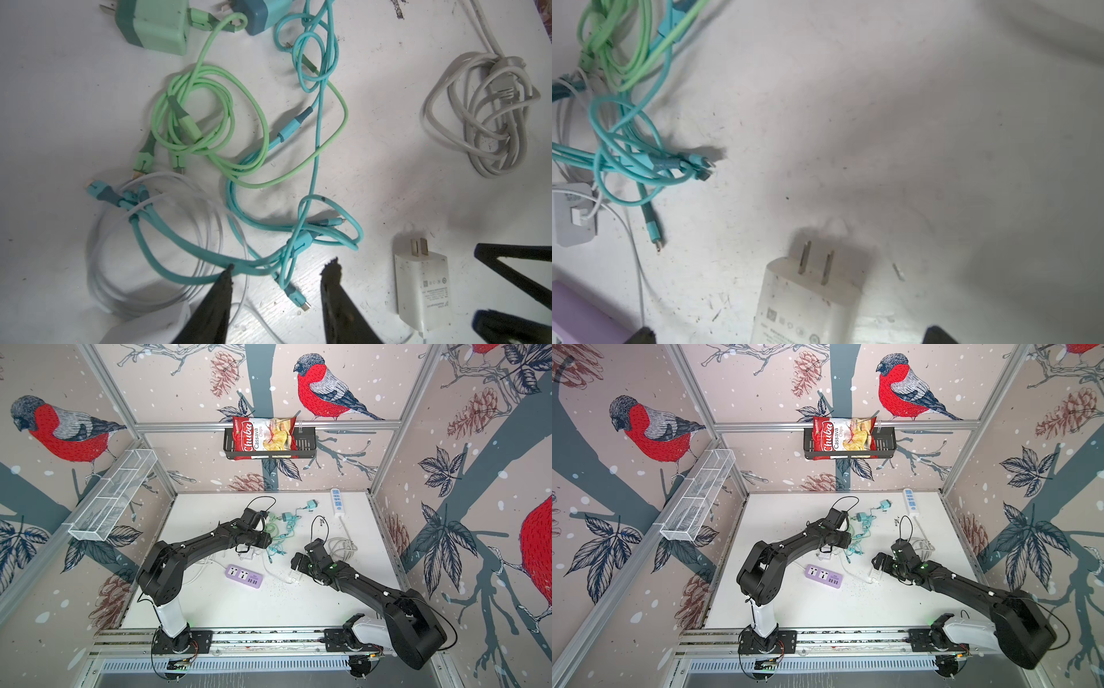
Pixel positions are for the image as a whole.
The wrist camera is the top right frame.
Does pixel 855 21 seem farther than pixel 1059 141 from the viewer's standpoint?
Yes

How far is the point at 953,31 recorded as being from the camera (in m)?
0.13

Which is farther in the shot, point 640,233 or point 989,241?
point 640,233

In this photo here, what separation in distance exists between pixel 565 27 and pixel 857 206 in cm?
33.5

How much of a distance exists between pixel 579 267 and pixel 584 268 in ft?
0.03

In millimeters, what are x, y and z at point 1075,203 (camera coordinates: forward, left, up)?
(112, -89, -12)

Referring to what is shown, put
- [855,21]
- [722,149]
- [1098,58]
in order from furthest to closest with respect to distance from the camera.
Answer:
[722,149]
[855,21]
[1098,58]

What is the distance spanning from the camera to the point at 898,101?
5.27 inches

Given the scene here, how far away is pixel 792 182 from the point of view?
151 mm

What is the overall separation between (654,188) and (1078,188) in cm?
23.8

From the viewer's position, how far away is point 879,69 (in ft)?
0.45

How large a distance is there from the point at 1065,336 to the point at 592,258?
12.78 inches

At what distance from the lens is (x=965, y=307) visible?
122 millimetres

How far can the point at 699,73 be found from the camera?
17.7 cm

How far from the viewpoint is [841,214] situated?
0.14 metres

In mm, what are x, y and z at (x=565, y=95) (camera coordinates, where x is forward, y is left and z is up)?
(224, 248, 69)

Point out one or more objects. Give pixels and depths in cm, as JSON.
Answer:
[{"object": "white charger plug", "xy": [807, 324], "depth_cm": 11.9}]

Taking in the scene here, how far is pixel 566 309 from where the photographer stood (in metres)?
0.20
